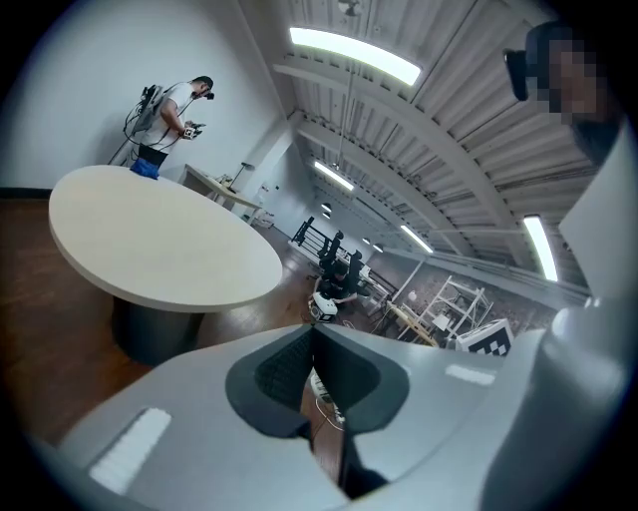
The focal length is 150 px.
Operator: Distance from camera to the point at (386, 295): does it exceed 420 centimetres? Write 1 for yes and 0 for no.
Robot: 0
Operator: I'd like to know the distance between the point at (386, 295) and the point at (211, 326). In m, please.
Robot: approximately 3.169 metres
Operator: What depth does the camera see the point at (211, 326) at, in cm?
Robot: approximately 84.2 centimetres
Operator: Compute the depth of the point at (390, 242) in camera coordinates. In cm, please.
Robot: approximately 426.7 centimetres
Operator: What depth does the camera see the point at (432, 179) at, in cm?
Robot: approximately 192.7 centimetres
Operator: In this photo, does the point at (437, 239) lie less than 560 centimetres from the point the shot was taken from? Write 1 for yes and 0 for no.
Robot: 1
